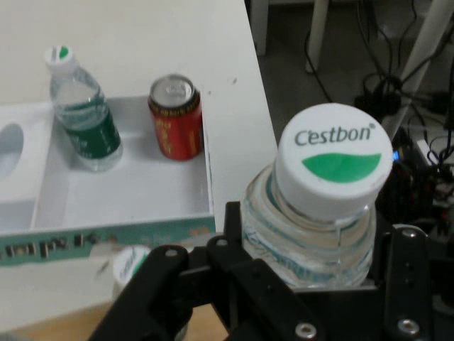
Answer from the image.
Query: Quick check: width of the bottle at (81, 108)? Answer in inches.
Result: 2.3 in
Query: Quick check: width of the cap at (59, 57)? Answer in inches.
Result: 1.2 in
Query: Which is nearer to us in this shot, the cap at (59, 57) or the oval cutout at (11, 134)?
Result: the cap
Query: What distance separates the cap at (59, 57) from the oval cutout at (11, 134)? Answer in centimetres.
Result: 17.3 cm
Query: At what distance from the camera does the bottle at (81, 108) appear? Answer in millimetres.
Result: 490 mm
